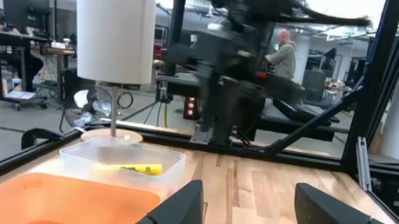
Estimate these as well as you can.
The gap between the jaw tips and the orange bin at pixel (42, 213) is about 39 cm.
